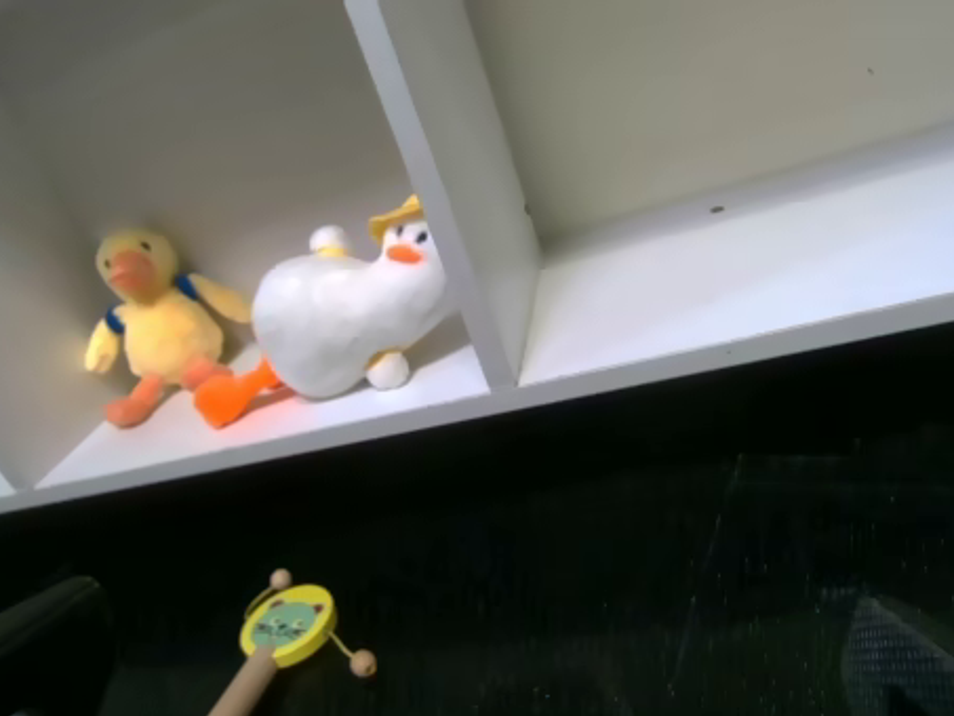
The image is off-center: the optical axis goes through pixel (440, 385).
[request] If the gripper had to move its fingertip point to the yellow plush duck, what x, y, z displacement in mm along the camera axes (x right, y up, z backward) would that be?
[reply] [-194, 75, -361]
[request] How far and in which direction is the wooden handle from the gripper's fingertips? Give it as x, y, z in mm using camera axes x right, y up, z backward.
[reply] [-94, -115, -214]
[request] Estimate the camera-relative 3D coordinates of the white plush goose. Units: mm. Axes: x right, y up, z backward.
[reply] [-50, 36, -344]
